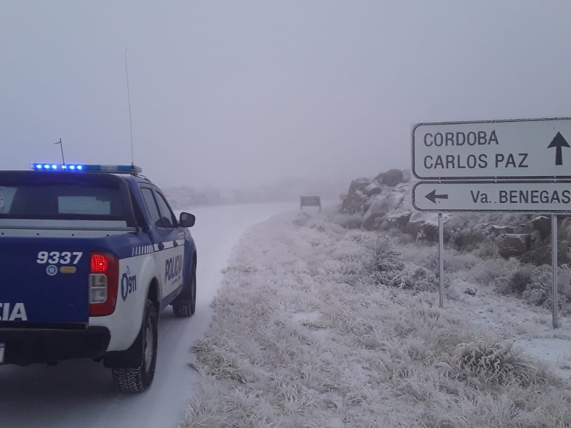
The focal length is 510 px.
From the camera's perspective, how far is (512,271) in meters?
9.72

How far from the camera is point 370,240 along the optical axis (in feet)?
43.7

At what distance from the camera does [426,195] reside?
8221 millimetres

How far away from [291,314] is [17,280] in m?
4.39

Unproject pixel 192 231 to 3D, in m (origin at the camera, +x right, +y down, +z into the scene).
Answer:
(-3.63, 0.69, 20.02)

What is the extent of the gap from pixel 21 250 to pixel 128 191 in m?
1.57

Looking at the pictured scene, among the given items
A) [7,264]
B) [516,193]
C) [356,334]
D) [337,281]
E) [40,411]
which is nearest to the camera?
[7,264]

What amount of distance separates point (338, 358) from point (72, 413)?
8.94ft

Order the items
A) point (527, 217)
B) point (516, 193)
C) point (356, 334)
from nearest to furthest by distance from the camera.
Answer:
1. point (356, 334)
2. point (516, 193)
3. point (527, 217)

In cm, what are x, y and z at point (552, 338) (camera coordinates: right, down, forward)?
(347, 162, 665)

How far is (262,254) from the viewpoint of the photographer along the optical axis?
1305 cm

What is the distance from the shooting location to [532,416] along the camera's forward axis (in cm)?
415

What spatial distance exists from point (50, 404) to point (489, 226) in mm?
10643

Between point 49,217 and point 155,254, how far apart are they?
1.21 meters

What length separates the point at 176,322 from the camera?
7.65 metres

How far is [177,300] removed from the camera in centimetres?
760

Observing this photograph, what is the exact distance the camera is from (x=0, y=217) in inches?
213

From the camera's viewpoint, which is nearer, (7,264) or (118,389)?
(7,264)

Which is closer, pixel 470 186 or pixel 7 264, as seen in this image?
pixel 7 264

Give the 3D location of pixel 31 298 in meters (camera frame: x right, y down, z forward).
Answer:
(-1.90, 0.63, 3.84)

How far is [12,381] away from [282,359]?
2.76m

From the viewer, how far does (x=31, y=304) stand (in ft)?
12.6

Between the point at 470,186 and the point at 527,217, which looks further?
the point at 527,217
